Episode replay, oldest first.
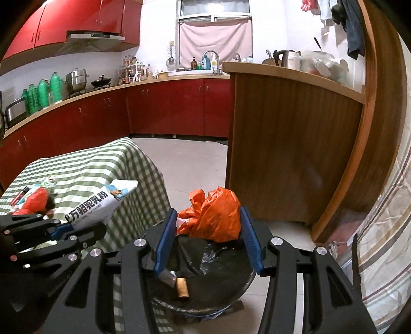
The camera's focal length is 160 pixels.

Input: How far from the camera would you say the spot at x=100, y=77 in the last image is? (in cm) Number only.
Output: 138.6
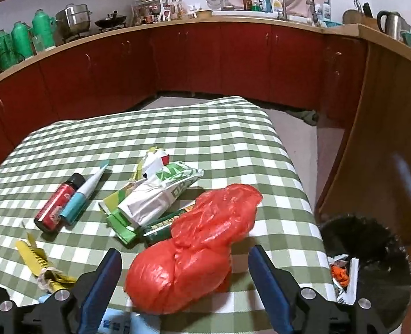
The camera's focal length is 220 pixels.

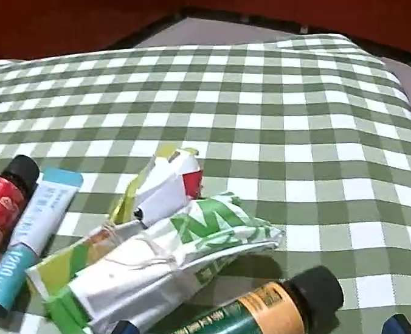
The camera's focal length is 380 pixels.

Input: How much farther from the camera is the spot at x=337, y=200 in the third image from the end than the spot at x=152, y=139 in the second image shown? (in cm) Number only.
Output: 25.1
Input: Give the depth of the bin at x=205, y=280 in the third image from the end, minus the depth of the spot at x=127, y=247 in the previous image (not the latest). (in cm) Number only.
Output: 11.4
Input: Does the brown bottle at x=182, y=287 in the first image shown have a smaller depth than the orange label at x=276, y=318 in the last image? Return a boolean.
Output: False
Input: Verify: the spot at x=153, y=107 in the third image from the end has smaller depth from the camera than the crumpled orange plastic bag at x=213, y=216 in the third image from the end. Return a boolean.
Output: False
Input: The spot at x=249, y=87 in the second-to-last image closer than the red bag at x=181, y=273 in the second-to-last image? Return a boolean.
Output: False
